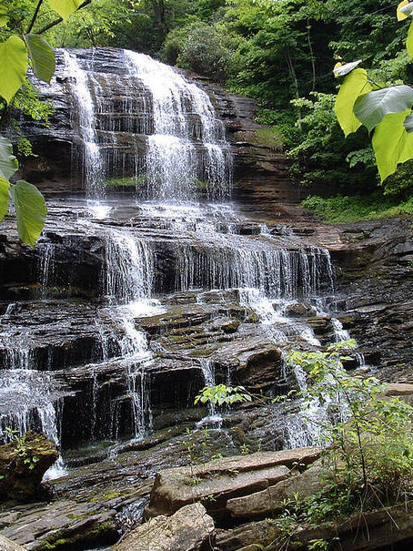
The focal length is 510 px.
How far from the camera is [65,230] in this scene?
12.7m

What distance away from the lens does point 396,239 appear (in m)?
14.8

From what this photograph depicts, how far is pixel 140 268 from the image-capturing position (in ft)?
41.9

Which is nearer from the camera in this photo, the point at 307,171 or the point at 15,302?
the point at 15,302

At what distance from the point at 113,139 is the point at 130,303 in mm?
8328

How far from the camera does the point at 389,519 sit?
4.05 meters

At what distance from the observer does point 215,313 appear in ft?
36.4

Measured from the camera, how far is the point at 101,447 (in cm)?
801

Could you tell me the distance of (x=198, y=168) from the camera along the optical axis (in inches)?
742

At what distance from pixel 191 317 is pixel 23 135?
33.7ft

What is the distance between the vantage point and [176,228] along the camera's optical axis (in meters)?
14.5

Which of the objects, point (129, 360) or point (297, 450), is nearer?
point (297, 450)

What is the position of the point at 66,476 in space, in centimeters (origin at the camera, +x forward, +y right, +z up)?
(700, -189, -271)

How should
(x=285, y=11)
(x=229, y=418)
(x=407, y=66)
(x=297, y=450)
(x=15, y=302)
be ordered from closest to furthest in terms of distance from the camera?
1. (x=297, y=450)
2. (x=229, y=418)
3. (x=15, y=302)
4. (x=407, y=66)
5. (x=285, y=11)

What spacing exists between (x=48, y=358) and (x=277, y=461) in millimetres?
5148

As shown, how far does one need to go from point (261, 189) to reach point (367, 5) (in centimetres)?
792

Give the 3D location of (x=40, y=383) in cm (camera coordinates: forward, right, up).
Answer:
(835, -271, -176)

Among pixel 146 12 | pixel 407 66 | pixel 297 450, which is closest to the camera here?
pixel 297 450

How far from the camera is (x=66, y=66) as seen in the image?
20892 mm

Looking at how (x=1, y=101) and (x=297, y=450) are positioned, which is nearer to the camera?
(x=297, y=450)

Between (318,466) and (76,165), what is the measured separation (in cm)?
1511

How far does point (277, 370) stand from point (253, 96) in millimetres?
16680

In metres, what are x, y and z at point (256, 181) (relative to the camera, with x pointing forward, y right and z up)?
(19.58, 1.88, 3.58)
